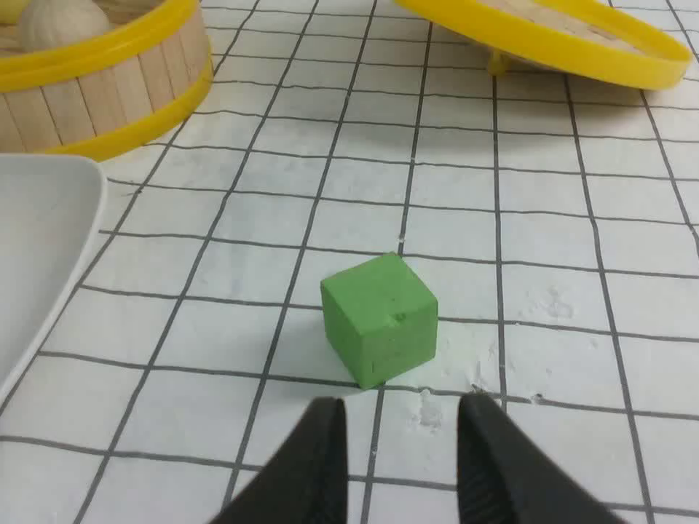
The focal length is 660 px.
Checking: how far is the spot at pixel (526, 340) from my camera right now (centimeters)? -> Somewhere near 27.6 cm.
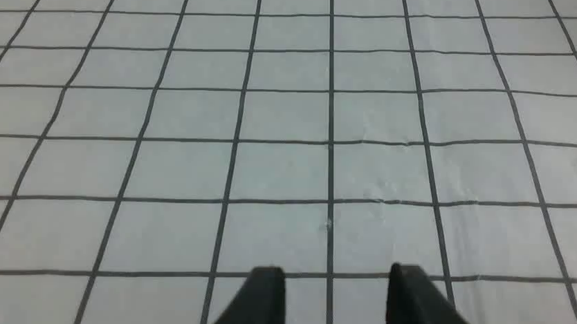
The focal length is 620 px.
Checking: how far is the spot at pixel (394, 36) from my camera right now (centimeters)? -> Somewhere near 37.9 cm.
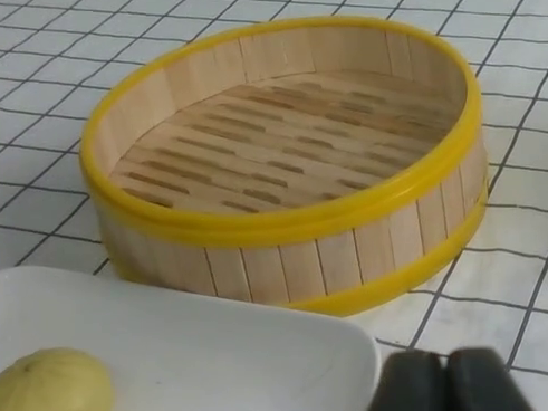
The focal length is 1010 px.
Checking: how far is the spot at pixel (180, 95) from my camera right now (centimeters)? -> Somewhere near 62.7 cm.
